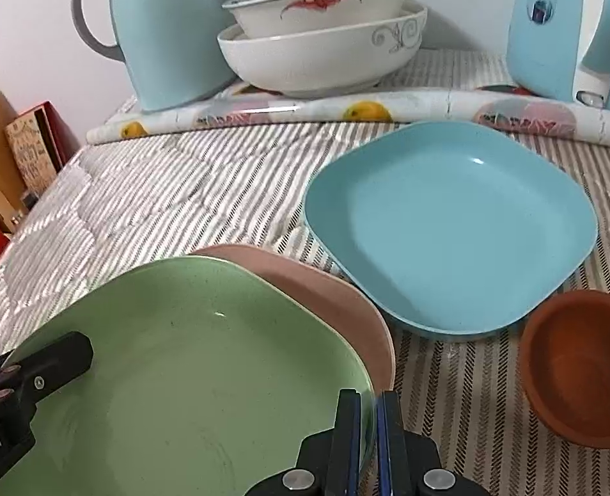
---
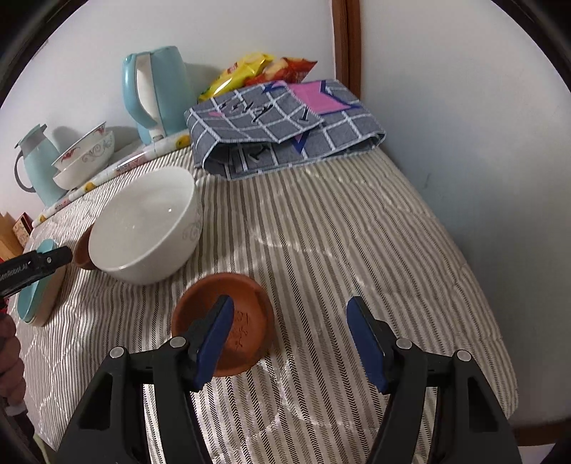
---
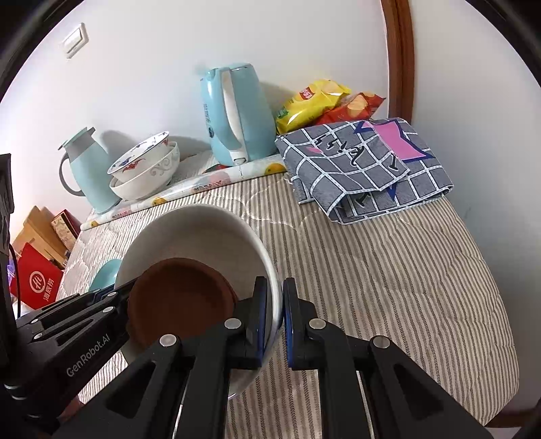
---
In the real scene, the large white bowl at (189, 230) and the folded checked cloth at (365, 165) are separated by 28 cm, point to point.
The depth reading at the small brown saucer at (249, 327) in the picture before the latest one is 14 cm.
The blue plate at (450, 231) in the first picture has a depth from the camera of 21 cm.
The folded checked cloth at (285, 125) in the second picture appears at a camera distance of 27 cm.
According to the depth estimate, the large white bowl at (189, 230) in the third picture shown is 14 cm from the camera.
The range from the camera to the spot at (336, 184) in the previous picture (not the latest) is 24 cm.
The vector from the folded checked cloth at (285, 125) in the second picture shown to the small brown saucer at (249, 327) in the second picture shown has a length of 26 cm.
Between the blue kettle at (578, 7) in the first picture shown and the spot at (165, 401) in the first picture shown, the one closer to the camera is the spot at (165, 401) in the first picture shown.
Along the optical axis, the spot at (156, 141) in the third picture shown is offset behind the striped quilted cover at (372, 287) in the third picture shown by 24 cm.
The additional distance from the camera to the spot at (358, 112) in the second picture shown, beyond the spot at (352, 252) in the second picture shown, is 8 cm.
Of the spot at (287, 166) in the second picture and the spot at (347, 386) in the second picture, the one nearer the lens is the spot at (347, 386) in the second picture.
